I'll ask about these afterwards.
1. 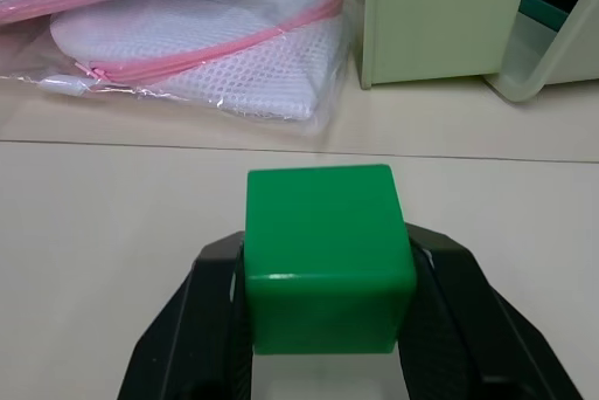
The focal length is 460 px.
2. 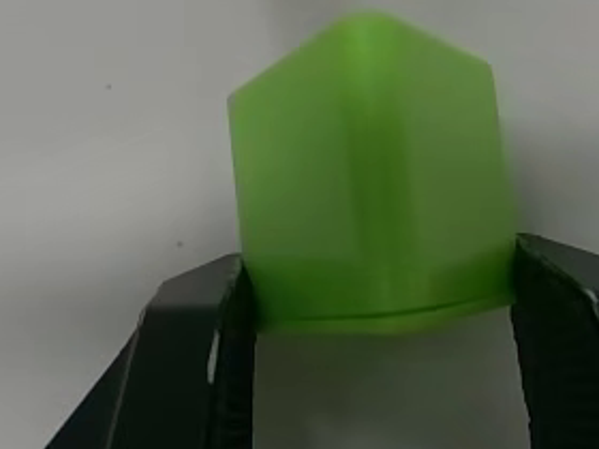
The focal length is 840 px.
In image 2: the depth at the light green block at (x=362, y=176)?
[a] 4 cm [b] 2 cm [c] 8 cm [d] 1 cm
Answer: [c] 8 cm
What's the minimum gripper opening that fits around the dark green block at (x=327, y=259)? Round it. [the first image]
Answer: 3 cm
